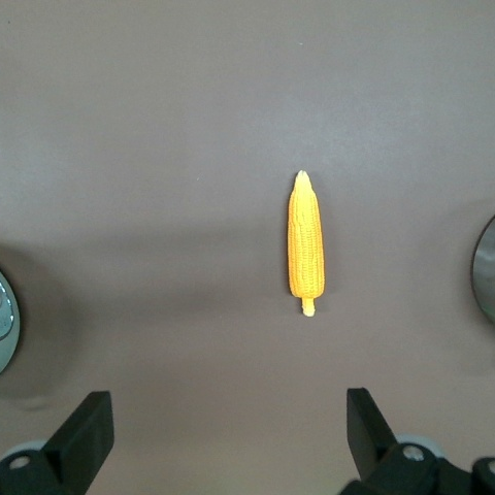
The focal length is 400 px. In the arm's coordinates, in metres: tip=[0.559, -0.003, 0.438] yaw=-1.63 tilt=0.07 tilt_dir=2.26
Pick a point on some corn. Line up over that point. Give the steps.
Corn: at (303, 239)
Spot straight below the gripper: (261, 242)
Offset right in the image: about 0.061 m
Offset up in the image: about 0.008 m
Image right, in the arm's axes = (cos(yaw), sin(yaw)) = (cos(-1.63), sin(-1.63)) = (-0.059, -0.998)
Image up, in the arm's axes = (-sin(yaw), cos(yaw)) = (0.998, -0.059)
Move = offset right * image right + offset up * image up = 0.061 * (-0.059, -0.998) + 0.008 * (0.998, -0.059) = (0.004, -0.061) m
New position = tip + move = (0.559, -0.003) + (0.004, -0.061) = (0.563, -0.064) m
Length of the move = sqrt(0.004^2 + (-0.061)^2) = 0.061 m
Already lined up (within 0.02 m)? 0.061 >= 0.02, so no
